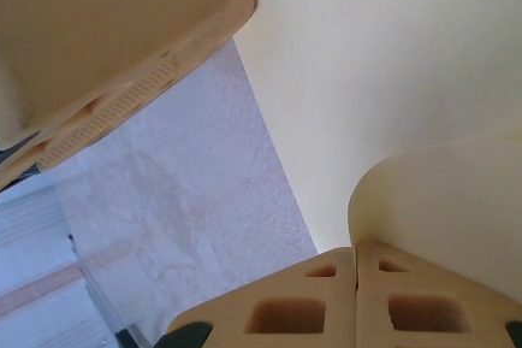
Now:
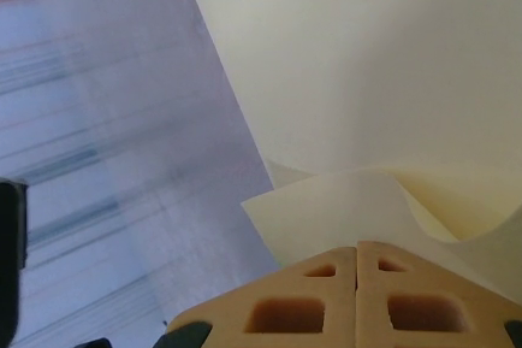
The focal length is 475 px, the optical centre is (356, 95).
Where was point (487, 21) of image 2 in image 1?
out of view
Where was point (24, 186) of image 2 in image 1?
out of view
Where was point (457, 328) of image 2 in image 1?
on the gripper
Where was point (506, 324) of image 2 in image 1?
on the gripper
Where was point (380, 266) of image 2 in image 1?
on the gripper
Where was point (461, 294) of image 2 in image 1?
on the gripper
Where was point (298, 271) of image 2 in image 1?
on the gripper
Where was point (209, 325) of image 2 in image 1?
on the gripper
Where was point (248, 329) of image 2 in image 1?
on the gripper
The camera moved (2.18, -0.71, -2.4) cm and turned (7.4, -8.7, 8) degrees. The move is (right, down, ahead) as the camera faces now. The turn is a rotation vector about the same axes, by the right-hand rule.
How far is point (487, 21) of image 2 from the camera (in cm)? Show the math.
In image 1: out of view, so can't triangulate
Estimated depth ≈ 5.5 cm
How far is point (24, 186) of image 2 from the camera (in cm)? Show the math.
In image 1: out of view, so can't triangulate
Estimated depth ≈ 11.2 cm
